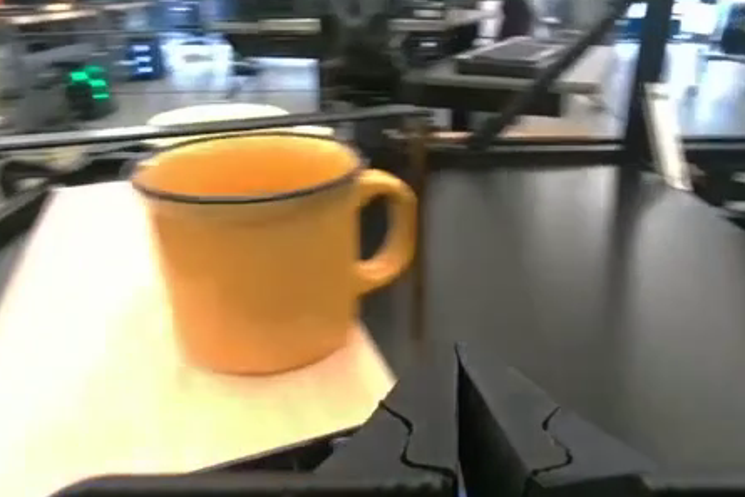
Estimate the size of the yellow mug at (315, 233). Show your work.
Real size: about 13.8 cm
Edge pixels: (164, 277), (414, 205)
Apparent size = sqrt((414 - 164)^2 + (277 - 205)^2) = 260 px
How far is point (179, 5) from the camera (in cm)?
402.1
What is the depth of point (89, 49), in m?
3.826
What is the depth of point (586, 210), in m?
0.572
